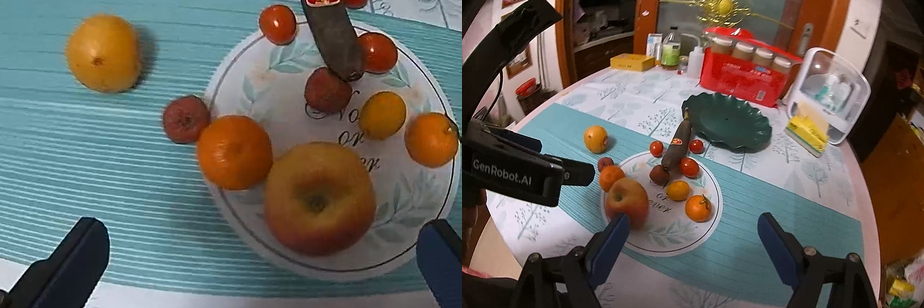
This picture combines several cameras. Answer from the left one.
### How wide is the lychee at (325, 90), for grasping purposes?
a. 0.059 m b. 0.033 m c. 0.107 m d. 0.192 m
b

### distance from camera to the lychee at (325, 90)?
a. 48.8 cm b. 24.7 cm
b

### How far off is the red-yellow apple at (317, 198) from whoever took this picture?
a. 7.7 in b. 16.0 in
a

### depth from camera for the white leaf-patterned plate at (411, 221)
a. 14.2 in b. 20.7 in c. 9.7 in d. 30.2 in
c

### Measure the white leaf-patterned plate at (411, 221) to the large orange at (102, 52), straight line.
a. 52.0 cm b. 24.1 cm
b

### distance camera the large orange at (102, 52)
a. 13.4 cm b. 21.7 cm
b

